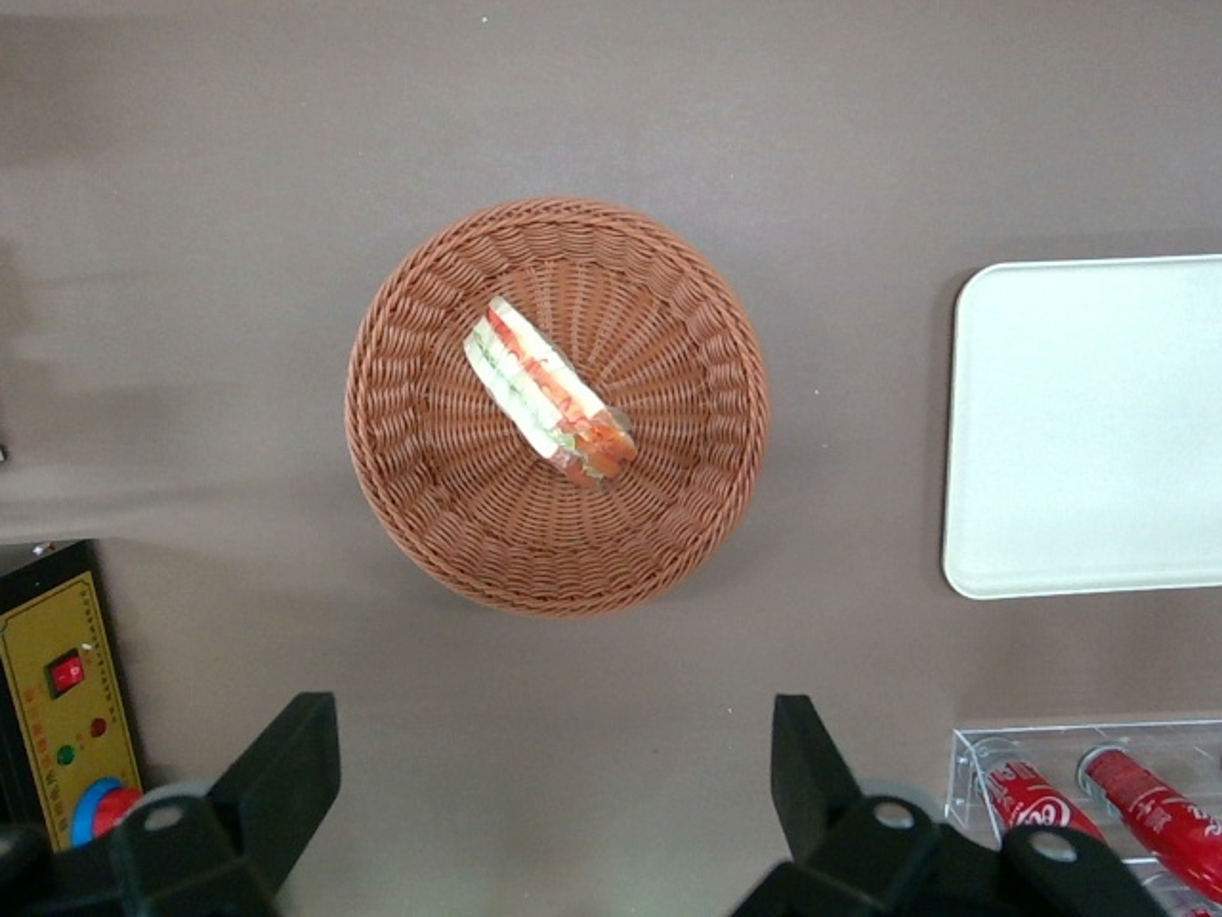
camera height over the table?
The camera is at 565mm.
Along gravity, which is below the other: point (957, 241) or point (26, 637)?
Point (957, 241) is lower.
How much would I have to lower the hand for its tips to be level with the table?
The drop is 415mm.
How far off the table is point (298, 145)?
Its height is 0mm.
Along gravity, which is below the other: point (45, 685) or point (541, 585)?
Point (541, 585) is lower.
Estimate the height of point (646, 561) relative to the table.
Its height is 37mm.
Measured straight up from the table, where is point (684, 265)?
It's 57mm up.
